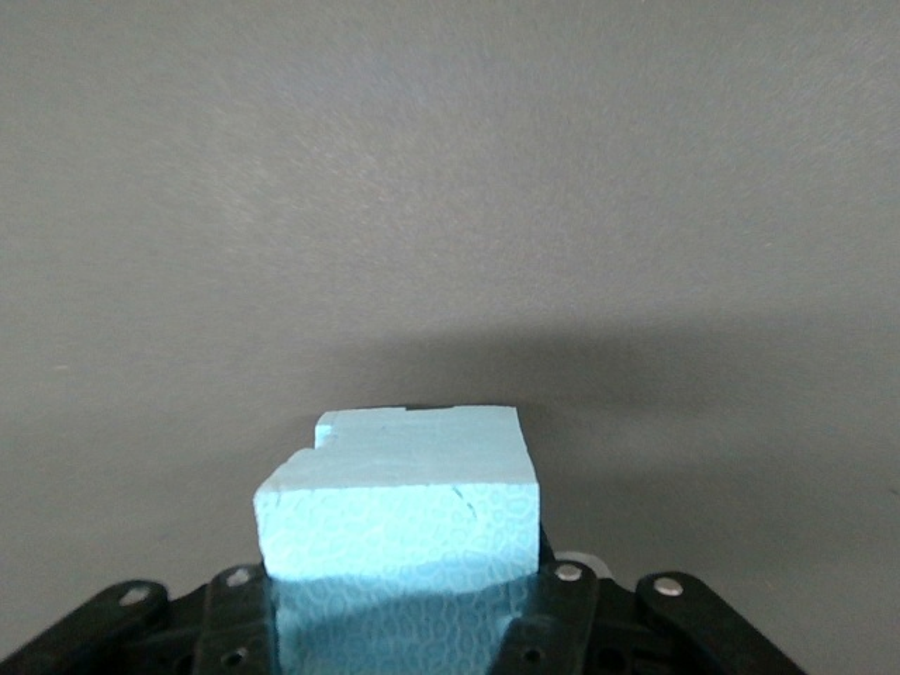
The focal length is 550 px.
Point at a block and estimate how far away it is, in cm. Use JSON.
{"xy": [401, 540], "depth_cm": 11.6}
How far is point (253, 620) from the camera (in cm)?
9.5
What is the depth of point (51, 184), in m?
0.179
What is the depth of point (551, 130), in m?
0.174
